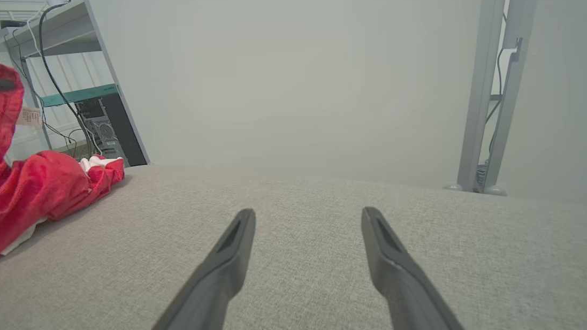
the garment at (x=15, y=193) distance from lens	10.0 inches
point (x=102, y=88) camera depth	44.6 inches
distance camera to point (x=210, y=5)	22.2 inches
